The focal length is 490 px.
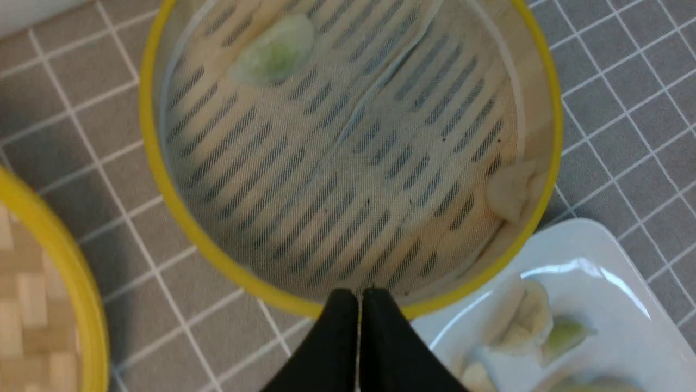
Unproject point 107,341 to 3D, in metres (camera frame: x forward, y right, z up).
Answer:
(0.285, -0.140, -0.080)

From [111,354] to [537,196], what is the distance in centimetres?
28.3

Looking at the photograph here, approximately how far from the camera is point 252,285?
26.7cm

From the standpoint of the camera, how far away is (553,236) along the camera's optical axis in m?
0.358

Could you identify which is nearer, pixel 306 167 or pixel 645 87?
pixel 306 167

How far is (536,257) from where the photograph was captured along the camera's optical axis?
0.359 meters

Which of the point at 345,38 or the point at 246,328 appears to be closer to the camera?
the point at 246,328

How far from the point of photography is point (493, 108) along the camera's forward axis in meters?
0.356

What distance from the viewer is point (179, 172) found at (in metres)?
0.300

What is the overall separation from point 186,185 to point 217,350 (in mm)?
108

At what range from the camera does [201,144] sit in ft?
1.021

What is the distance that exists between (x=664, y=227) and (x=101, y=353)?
417mm

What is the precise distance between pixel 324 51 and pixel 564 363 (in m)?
0.279

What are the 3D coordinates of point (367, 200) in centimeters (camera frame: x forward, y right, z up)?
(32.7, 1.2, 0.1)

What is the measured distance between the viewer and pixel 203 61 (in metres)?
0.322

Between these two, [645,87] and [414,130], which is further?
[645,87]

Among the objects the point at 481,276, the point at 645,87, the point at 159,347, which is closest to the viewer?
the point at 481,276

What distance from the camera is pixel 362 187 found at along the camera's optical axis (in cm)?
32.8

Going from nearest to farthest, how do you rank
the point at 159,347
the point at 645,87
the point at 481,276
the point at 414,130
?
1. the point at 481,276
2. the point at 159,347
3. the point at 414,130
4. the point at 645,87

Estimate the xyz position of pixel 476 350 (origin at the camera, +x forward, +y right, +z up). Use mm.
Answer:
(341, 87, -103)

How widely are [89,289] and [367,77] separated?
22.0cm

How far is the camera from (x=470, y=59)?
36.2cm

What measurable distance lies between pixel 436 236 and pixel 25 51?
0.305 metres
